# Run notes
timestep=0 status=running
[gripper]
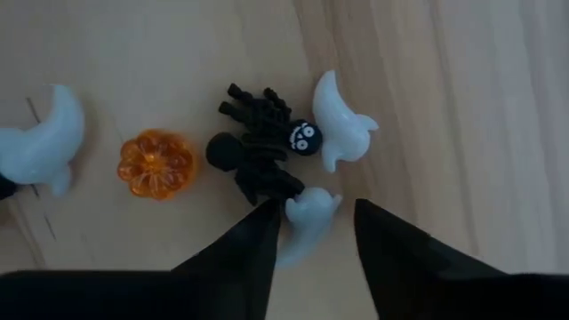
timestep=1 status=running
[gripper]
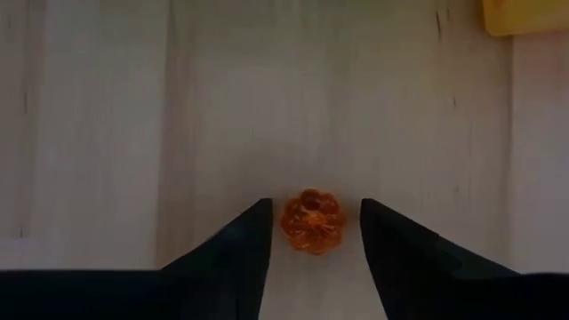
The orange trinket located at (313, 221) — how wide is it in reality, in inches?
About 0.9 inches.
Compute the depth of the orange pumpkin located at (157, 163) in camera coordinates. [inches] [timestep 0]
About 3.5 inches.
